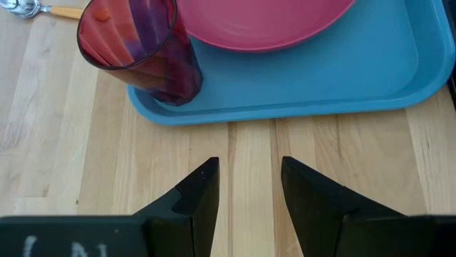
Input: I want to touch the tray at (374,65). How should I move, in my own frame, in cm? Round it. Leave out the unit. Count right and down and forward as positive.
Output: [15, -4, 17]
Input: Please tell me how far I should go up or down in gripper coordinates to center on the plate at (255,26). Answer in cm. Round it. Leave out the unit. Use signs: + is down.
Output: -8
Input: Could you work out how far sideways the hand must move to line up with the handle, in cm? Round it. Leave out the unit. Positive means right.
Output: -27
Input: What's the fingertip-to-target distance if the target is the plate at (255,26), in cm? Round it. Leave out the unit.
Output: 24
